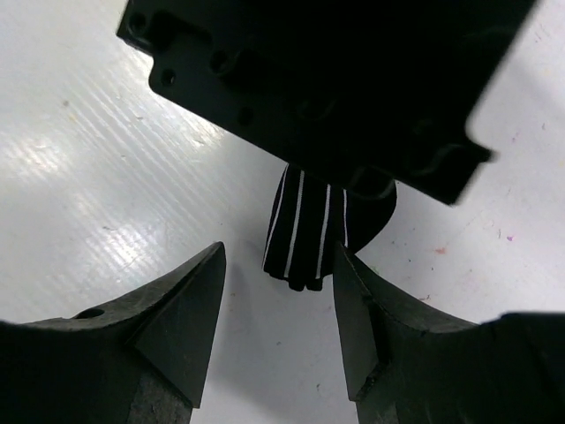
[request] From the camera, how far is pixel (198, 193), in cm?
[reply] 16.8 centimeters.
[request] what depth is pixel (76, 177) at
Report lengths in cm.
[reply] 16.2 centimeters, roughly.
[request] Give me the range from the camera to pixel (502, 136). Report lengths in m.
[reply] Around 0.191 meters.
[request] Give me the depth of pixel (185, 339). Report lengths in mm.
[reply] The camera is 94 millimeters from pixel (185, 339).
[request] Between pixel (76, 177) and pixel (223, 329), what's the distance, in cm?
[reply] About 10.0 centimeters.
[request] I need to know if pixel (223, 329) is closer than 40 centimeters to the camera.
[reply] Yes.
